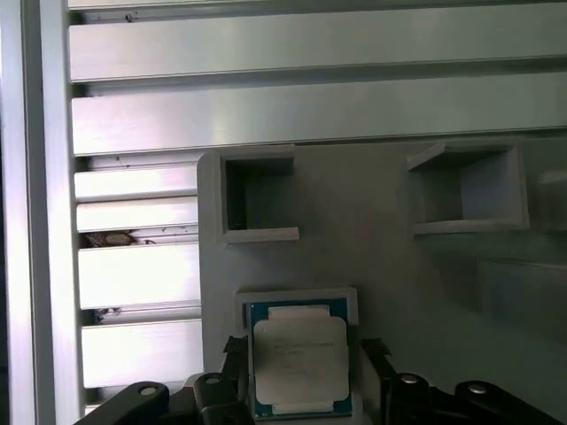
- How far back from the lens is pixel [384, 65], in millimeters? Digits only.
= 190
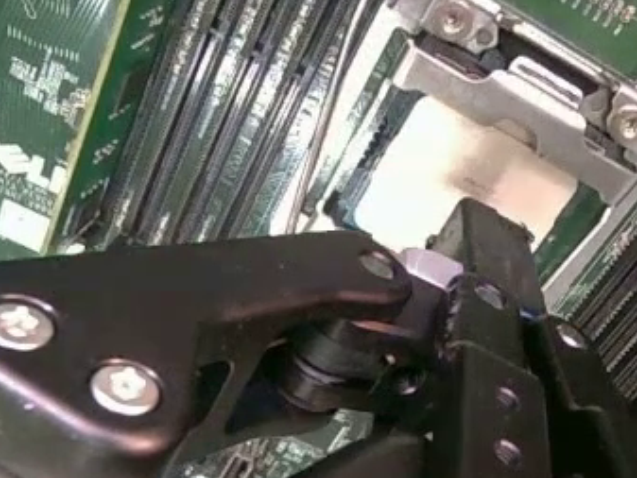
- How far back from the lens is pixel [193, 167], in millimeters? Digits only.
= 192
